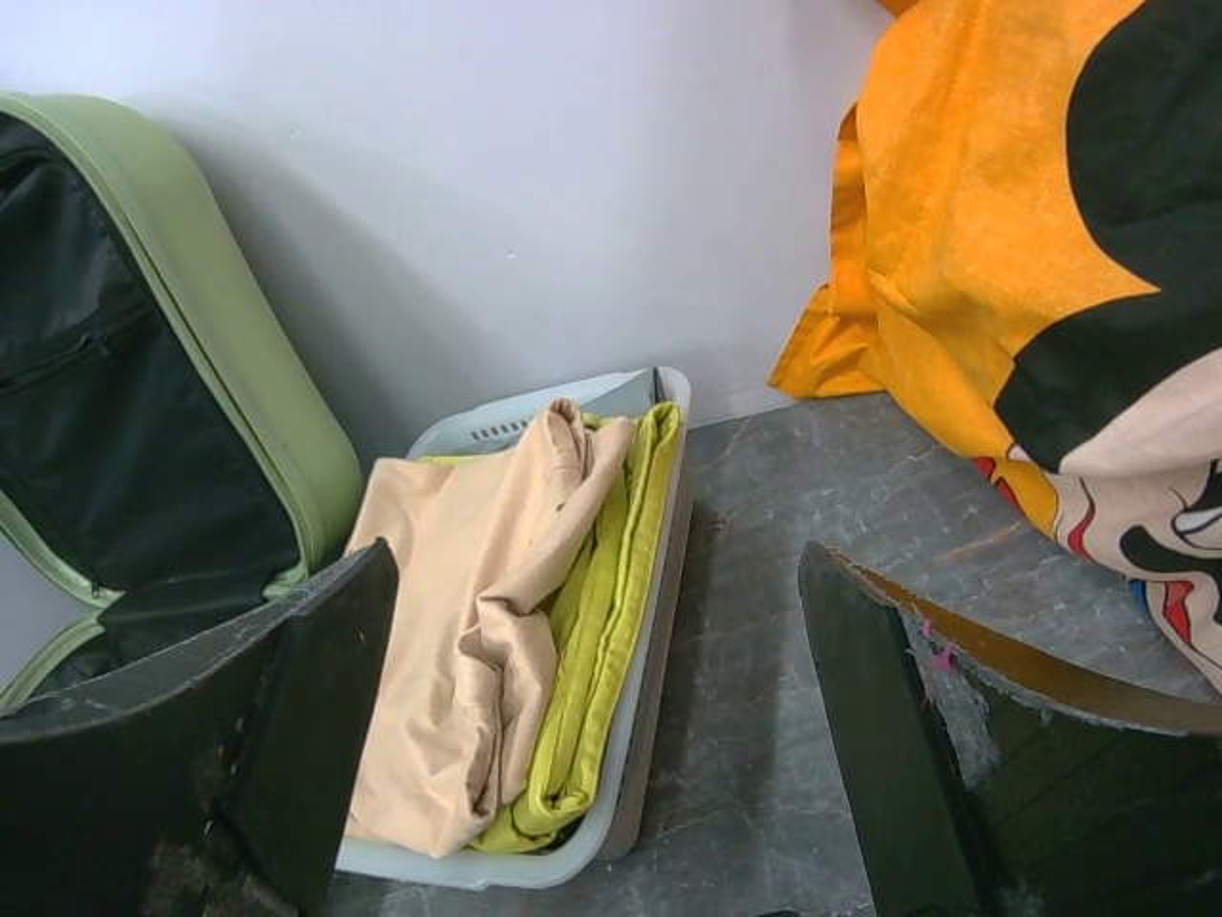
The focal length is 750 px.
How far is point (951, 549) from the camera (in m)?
0.464
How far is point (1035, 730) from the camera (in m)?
0.070
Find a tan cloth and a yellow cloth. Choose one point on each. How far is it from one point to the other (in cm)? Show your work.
Tan cloth: at (485, 533), depth ≈ 46.5 cm
Yellow cloth: at (600, 602), depth ≈ 40.9 cm
Difference in the image plane ≈ 7.9 cm
Depth difference = 46.5 - 40.9 = 5.6 cm
Straight-line distance = √(difference in the image plane² + depth difference²) = √(7.9² + 5.6²) = 9.7 cm
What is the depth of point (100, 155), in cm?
45.3
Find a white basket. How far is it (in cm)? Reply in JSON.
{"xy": [604, 835], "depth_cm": 34.5}
